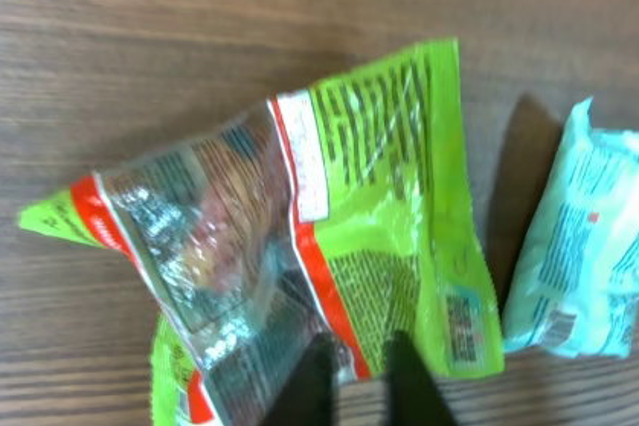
Query: Horizontally in the camera view, the space between the barcode label at x=561, y=319 and the green packet at x=296, y=211 lies on which side of the green packet at x=296, y=211, right or left?
Result: right
Query: If the barcode label at x=561, y=319 were slid straight toward the green packet at x=296, y=211, would it move right or left across the image?
Result: left
Query: If this image were a map with north pointing up, which of the green packet at x=296, y=211 or the barcode label at x=561, y=319 would lie further north?
Result: the green packet
